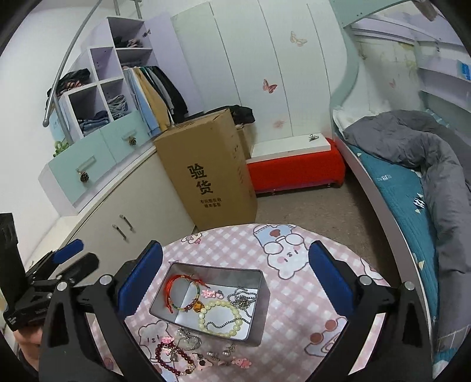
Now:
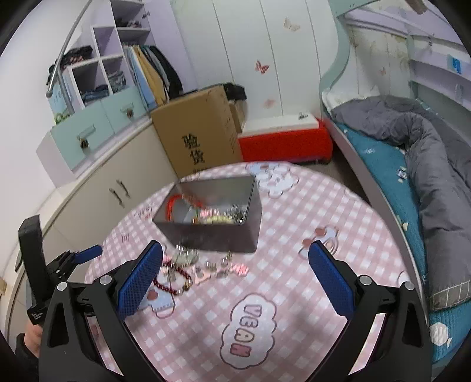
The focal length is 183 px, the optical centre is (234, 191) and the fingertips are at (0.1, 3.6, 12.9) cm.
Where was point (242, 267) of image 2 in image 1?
[244, 361]
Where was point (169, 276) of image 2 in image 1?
[172, 356]
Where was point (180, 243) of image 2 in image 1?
[180, 328]
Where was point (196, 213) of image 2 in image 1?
[197, 293]
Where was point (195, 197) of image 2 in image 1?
[195, 275]
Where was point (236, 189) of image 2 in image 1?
[242, 276]
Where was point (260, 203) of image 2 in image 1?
[268, 288]
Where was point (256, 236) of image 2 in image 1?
[261, 332]
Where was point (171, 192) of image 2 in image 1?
[168, 273]
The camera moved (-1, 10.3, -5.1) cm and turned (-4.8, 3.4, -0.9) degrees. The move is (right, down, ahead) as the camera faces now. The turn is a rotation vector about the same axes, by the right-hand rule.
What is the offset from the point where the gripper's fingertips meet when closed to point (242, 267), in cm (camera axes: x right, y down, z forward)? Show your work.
Match in image 1: (244, 361)
Lens distortion: too large to triangulate
Depth ≈ 22.4 cm
Right of the camera ≈ 1.0 cm
Down from the camera ≈ 10.0 cm
Offset = (right, down, depth) − fingertips = (1.0, 10.0, 22.4) − (0.1, 3.6, 12.9) = (0.9, 6.4, 9.5) cm
Between the fingers? no
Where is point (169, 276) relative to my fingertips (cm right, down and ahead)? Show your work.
Match in image 1: (172, 356)
Lens distortion: too large to triangulate
Depth ≈ 23.7 cm
Right of the camera ≈ -9.7 cm
Down from the camera ≈ 12.7 cm
Offset = (right, down, depth) − fingertips = (-9.7, 12.7, 23.7) − (0.1, 3.6, 12.9) = (-9.8, 9.1, 10.8) cm
Between the fingers? no
